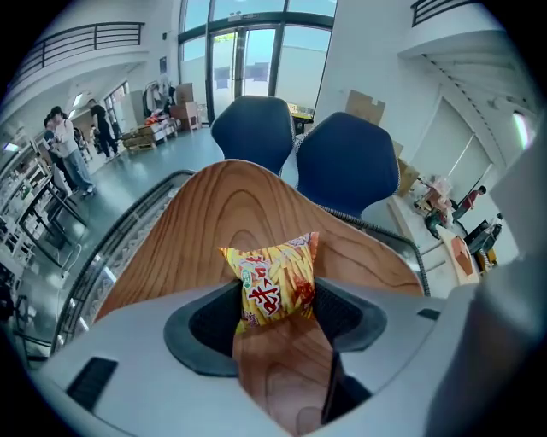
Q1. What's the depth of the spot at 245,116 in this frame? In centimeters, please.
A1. 53.9

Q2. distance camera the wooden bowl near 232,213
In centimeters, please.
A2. 15.1

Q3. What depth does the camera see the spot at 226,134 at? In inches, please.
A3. 23.4

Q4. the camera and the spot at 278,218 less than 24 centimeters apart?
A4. yes

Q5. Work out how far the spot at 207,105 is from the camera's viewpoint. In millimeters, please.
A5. 2375

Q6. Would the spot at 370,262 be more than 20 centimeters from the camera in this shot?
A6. no

